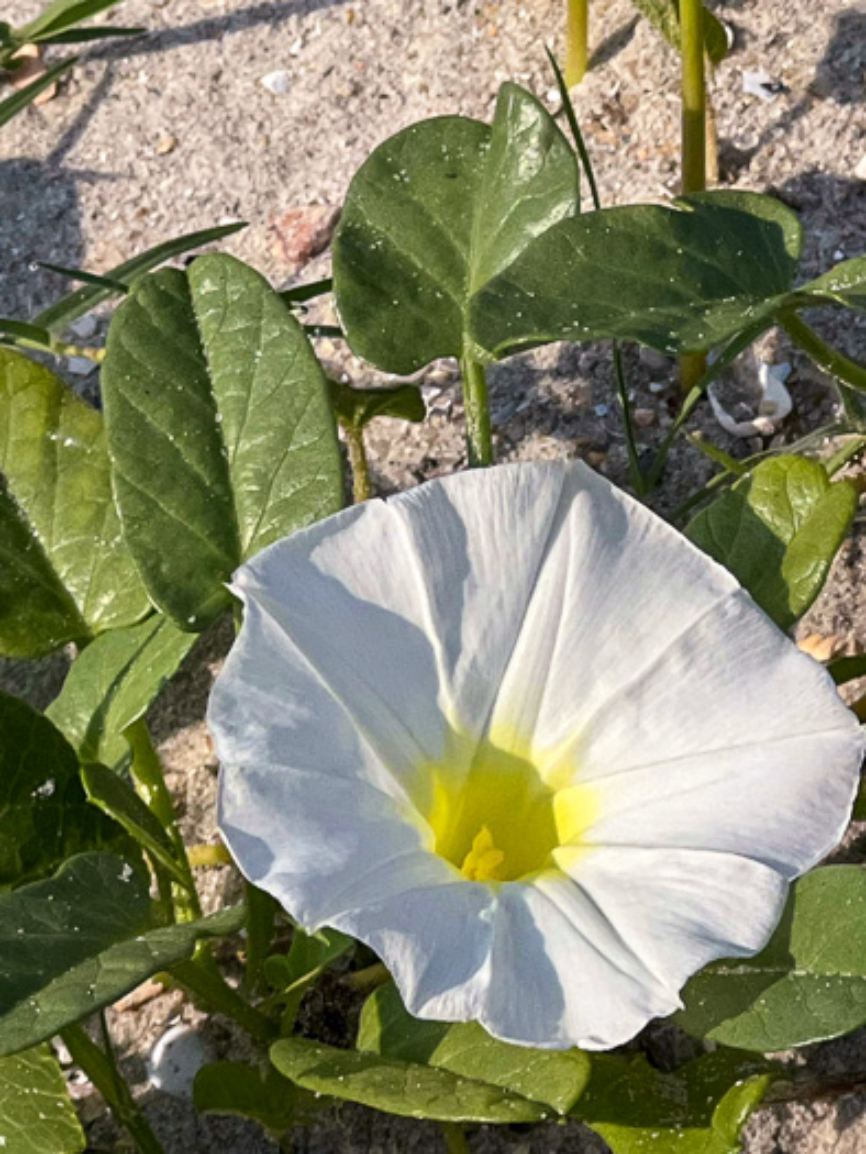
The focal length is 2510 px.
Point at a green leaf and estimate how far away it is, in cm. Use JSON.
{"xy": [214, 431], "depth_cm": 21.3}
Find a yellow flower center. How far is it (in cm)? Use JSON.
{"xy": [502, 809], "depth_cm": 20.3}
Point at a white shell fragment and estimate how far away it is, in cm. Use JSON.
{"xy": [765, 407], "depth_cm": 26.6}
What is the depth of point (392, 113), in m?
0.299
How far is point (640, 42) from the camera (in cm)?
29.4
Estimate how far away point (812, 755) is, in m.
0.187
